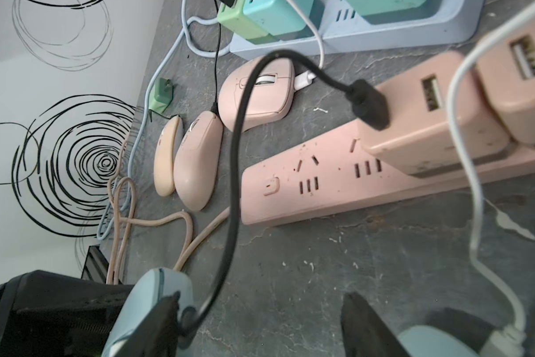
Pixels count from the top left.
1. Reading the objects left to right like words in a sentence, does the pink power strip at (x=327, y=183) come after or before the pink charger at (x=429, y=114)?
before
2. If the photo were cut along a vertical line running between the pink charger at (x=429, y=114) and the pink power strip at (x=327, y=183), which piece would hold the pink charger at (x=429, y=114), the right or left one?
right
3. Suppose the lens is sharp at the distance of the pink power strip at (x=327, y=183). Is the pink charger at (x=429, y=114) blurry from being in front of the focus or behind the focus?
in front of the focus
